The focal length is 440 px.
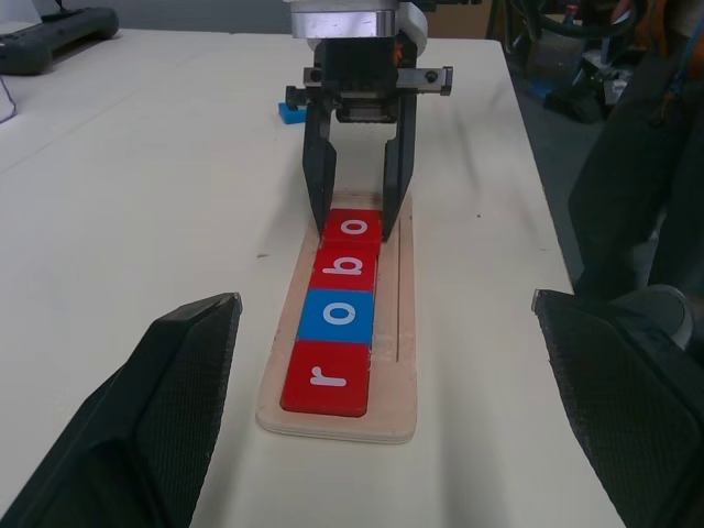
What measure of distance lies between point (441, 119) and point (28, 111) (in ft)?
1.304

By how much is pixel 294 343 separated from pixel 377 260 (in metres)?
0.071

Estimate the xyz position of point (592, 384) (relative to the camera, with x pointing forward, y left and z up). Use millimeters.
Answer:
(79, -44, -22)

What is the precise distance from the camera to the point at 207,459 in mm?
80

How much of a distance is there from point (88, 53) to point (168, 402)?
2.255ft

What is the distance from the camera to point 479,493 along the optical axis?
14.9 centimetres

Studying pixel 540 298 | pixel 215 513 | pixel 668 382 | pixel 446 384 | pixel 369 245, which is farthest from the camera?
pixel 369 245

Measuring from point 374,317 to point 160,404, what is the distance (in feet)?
0.467

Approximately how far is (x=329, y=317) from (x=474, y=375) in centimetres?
6.8

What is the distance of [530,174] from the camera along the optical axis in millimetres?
322

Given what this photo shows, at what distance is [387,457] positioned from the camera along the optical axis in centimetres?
15.8

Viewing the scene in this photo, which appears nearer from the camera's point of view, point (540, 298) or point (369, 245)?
point (540, 298)

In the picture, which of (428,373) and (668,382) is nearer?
(668,382)

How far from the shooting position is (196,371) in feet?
0.249

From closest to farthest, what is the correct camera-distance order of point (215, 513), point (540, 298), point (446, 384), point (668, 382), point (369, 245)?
point (668, 382) < point (540, 298) < point (215, 513) < point (446, 384) < point (369, 245)

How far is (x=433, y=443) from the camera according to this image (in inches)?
6.40

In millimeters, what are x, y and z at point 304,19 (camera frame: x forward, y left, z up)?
(190, 22, 110)

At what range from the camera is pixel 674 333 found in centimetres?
34.8

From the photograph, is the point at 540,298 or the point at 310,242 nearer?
the point at 540,298

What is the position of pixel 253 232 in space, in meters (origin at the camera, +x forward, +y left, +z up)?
(0.266, 0.061, 0.021)

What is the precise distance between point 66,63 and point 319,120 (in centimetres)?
49.7

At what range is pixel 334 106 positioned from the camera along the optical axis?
0.244 metres

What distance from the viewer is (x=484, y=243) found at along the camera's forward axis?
0.257m
